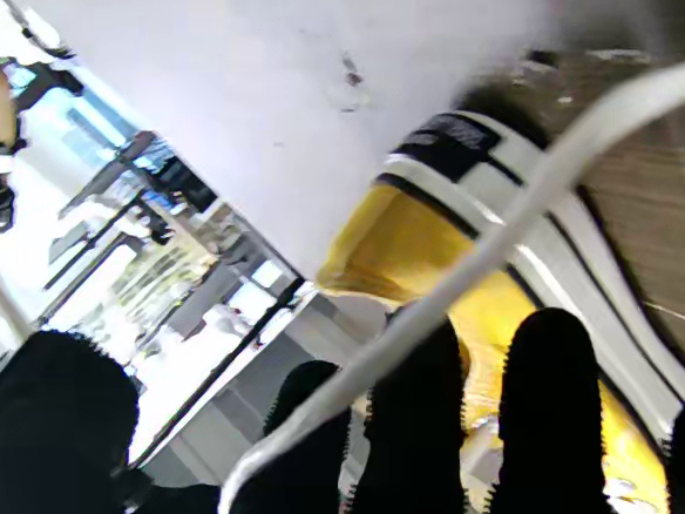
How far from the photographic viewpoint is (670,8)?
108mm

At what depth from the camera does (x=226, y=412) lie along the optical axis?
3.664 feet

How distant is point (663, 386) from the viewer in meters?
0.20

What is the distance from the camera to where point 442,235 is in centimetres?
14.5

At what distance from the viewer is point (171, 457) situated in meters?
1.12
